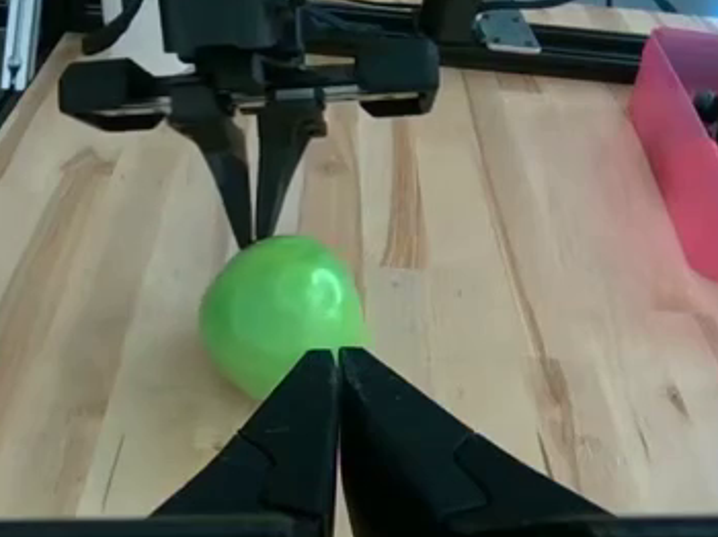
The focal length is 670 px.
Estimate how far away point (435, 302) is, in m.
0.407
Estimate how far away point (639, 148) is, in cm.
55.0
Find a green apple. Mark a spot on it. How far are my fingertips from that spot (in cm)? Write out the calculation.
Where the fingertips would meet: at (349, 385), depth ~ 10.9 cm
Green apple: at (282, 304), depth ~ 29.7 cm
Forward = object depth - fingertip depth = 29.7 - 10.9 = 18.8 cm
Right of the fingertips ~ -1.2 cm
Down from the fingertips ~ -0.4 cm
Total distance = sqrt(forward**2 + right**2 + down**2) = sqrt(18.8**2 + (-1.2)**2 + (-0.4)**2) = 18.8 cm
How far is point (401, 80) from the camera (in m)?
0.310
